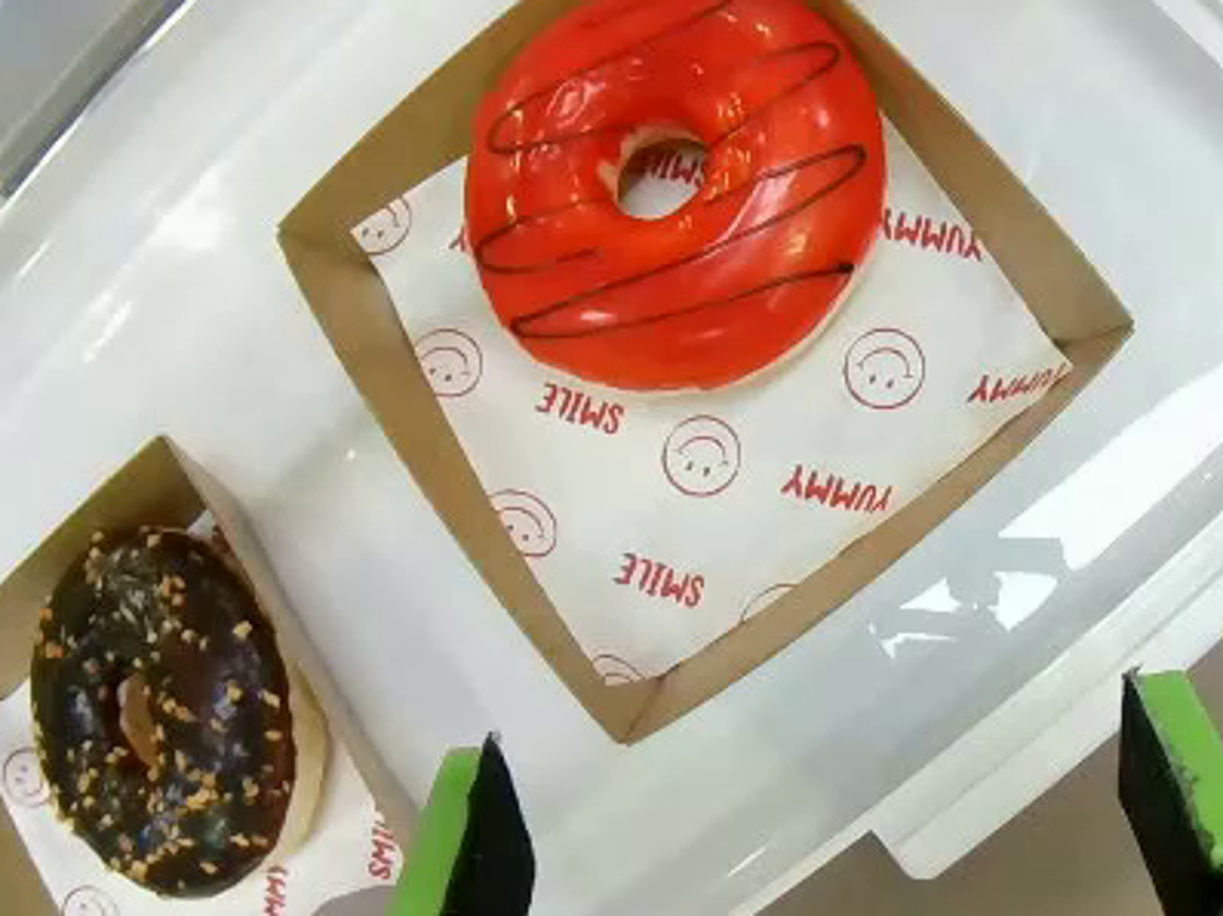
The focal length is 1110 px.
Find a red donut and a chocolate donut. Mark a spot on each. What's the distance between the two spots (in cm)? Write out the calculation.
Red donut: at (692, 299), depth ≈ 21.7 cm
Chocolate donut: at (179, 739), depth ≈ 21.6 cm
Difference in the image plane ≈ 15.2 cm
Depth difference = 21.7 - 21.6 = 0.1 cm
Straight-line distance = √(difference in the image plane² + depth difference²) = √(15.2² + 0.1²) = 15.2 cm
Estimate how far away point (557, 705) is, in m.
0.243
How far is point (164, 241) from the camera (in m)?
0.284
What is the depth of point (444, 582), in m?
0.253
